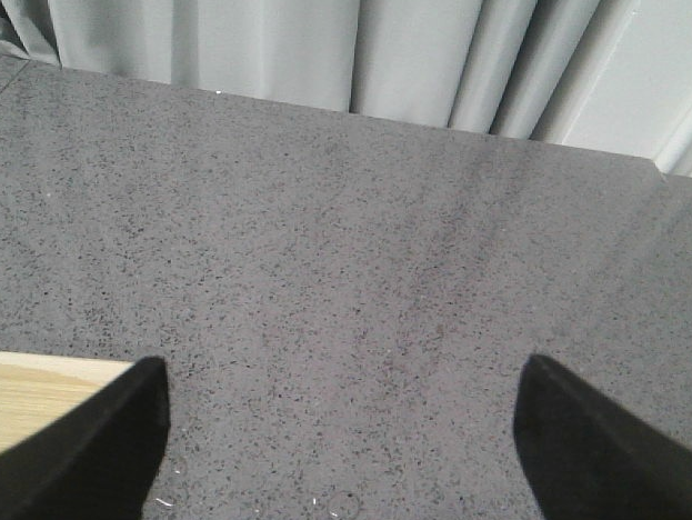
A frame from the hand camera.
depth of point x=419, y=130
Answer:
58.3 centimetres.
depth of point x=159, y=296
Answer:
37.7 centimetres.
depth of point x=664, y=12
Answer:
50.4 centimetres.
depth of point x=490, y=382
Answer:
37.3 centimetres.
